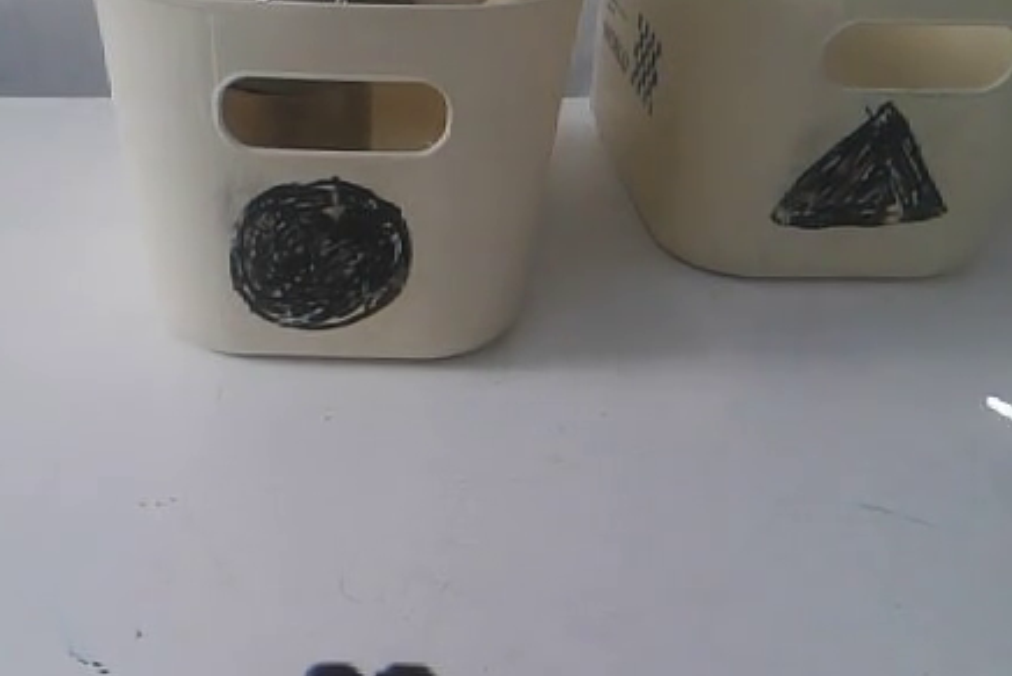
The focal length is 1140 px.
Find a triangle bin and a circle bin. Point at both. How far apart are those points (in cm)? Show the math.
Triangle bin: pixel (846, 159), depth ≈ 46.6 cm
Circle bin: pixel (337, 196), depth ≈ 39.4 cm
Gap across the image ≈ 20.7 cm
Depth gap = 46.6 − 39.4 = 7.2 cm
Distance = √(gap across the image² + depth gap²) = √(20.7² + 7.2²) = 21.9 cm
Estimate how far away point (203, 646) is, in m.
0.332
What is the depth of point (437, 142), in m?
0.381
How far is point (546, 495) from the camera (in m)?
0.395
